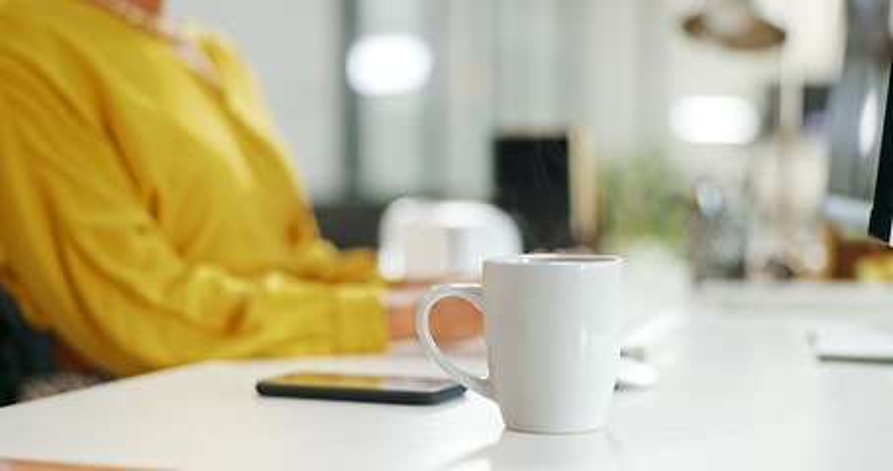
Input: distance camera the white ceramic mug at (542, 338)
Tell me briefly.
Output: Looks like 124 centimetres.
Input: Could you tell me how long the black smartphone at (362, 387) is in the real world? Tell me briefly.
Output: I make the black smartphone at (362, 387) about 13 centimetres.
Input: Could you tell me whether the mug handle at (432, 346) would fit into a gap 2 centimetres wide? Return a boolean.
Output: False
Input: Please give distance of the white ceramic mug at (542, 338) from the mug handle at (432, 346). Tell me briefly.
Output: I'd say 7 centimetres.
